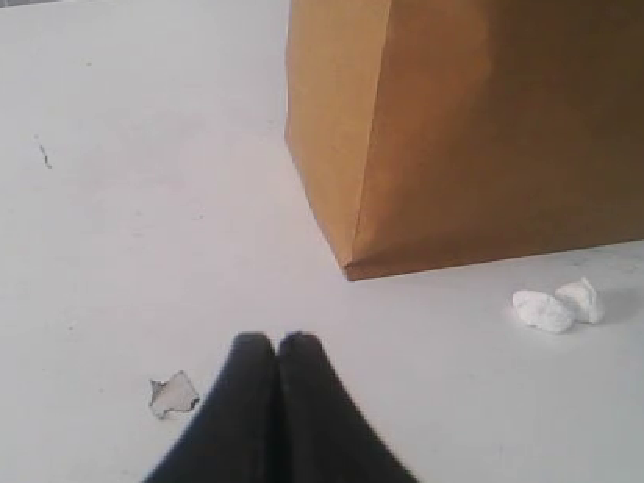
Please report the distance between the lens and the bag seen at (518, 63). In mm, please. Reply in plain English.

Maybe 329mm.

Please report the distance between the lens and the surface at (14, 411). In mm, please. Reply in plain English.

Maybe 321mm.

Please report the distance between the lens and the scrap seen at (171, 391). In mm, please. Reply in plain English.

Maybe 335mm.

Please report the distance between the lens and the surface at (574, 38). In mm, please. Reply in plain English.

Maybe 330mm.

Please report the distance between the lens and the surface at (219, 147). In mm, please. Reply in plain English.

Maybe 493mm.

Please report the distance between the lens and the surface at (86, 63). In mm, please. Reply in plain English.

Maybe 575mm.

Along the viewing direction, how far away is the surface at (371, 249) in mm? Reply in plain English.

387mm.

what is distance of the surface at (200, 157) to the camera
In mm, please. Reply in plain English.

Looks like 483mm.

